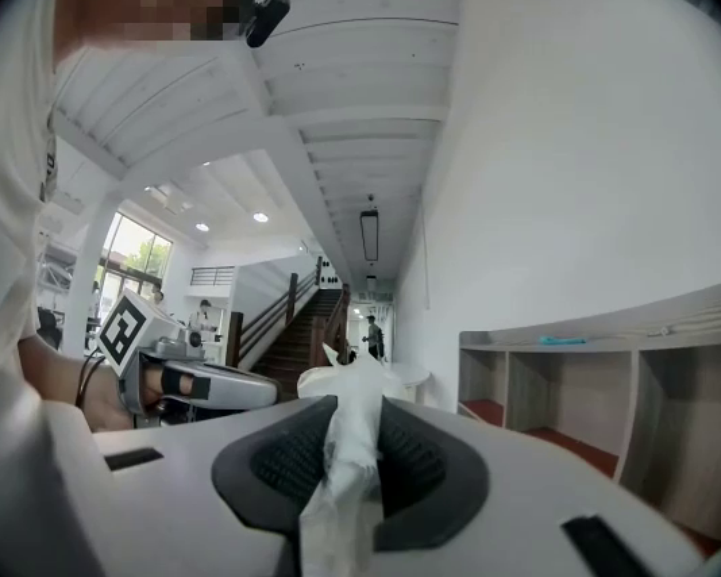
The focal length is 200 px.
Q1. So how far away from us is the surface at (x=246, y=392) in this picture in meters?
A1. 0.15

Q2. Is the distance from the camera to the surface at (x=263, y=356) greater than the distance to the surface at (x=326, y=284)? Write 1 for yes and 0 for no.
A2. 0

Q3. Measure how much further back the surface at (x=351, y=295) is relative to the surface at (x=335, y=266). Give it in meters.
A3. 1.76

